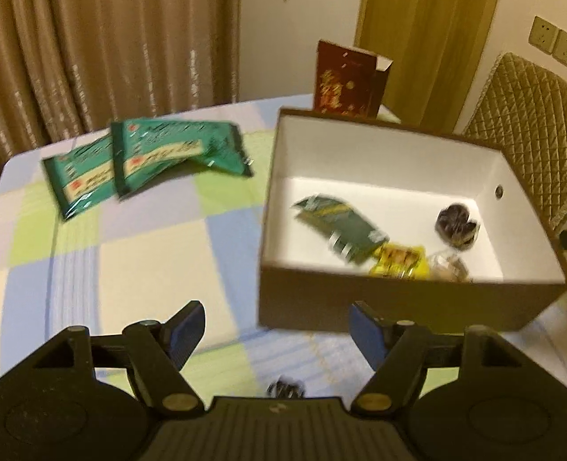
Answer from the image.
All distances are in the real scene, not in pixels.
Straight-line distance, the spot at (x=248, y=250) to the spot at (x=113, y=200): 21.6 cm.
The camera's distance to the spot at (x=248, y=250) comes out to 39.9 cm.
The spot at (x=408, y=110) has a depth from the camera of 84.6 cm.
From the spot at (x=408, y=110) to the spot at (x=113, y=352) it is 94.0 cm.
The distance from the spot at (x=18, y=200) to the spot at (x=394, y=124) is 58.6 cm.
The distance from the camera to the spot at (x=447, y=166) is 44.6 cm.
The depth of the spot at (x=18, y=200) is 41.1 cm.
In this image, the depth of the spot at (x=113, y=352) is roughly 8.2 cm.
